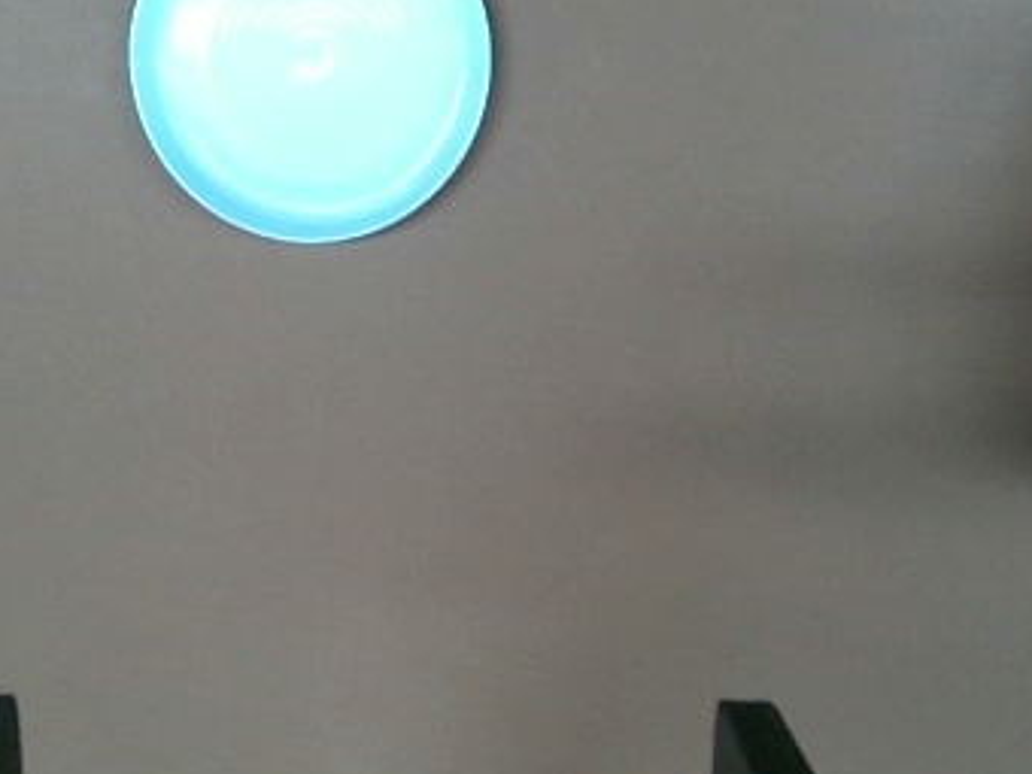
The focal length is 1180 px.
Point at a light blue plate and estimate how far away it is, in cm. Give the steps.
Location: (314, 37)
Opposite edges: (132, 56), (490, 56)
Apparent size = 490 - 132 = 358 px
Physical size ≈ 18.3 cm
Distance = focal length * physical size / apparent size = 1180 * 18.3 / 358 = 60.3 cm
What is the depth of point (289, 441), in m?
0.654
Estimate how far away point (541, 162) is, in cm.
61.6
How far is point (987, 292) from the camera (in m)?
0.613
